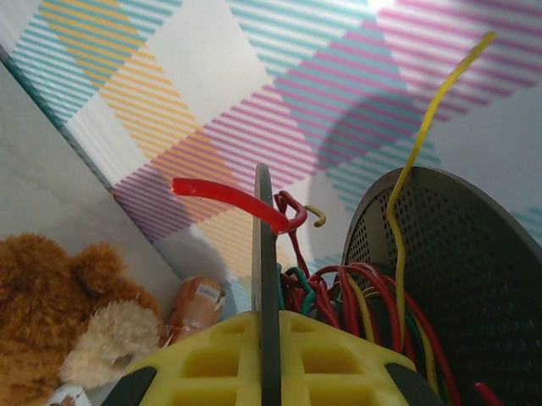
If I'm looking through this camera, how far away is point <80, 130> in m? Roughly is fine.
0.38
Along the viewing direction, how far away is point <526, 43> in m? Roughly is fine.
0.20
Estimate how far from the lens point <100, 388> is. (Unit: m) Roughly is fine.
0.33
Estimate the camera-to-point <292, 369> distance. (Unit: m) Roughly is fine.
0.06
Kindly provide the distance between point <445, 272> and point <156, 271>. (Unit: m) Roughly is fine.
0.36
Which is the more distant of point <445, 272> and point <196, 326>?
point <196, 326>
